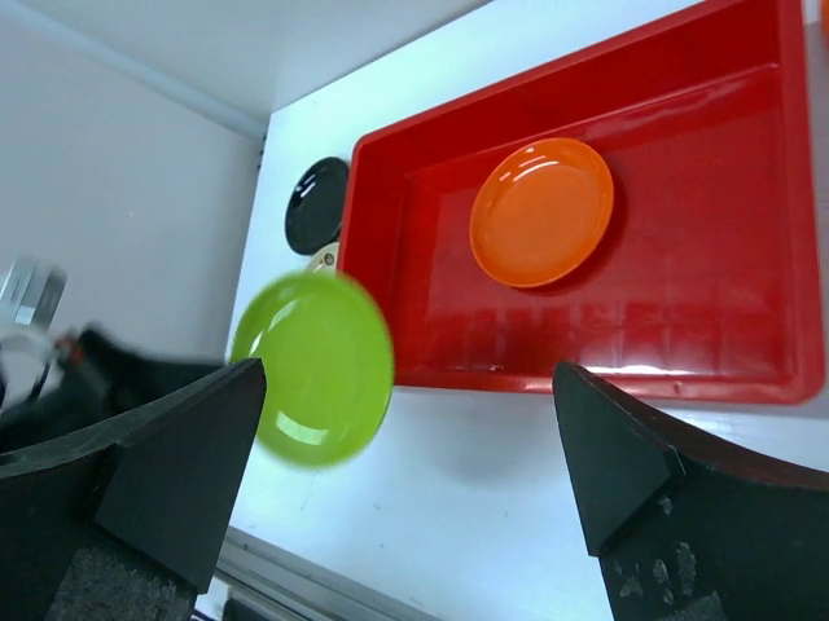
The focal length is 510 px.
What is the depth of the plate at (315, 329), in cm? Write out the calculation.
True size ≈ 14.4 cm
Edge pixels: (285, 275), (348, 456)
Size in the image = √((348 - 285)² + (456 - 275)²) = 192 px
Distance = focal length · true size / size in the image = 510 · 14.4 / 192 = 38.2 cm
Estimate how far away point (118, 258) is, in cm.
79.4
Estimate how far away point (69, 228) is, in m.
0.747
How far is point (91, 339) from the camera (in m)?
0.352
